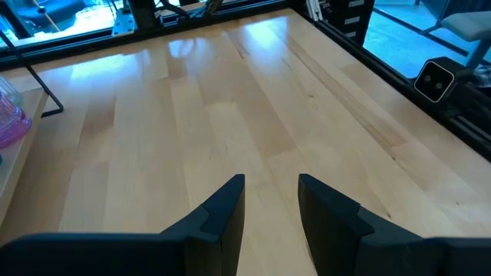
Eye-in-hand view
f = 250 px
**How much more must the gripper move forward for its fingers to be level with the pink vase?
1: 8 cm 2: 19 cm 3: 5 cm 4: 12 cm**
2: 19 cm

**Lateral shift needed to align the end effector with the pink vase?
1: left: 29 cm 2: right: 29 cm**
1: left: 29 cm

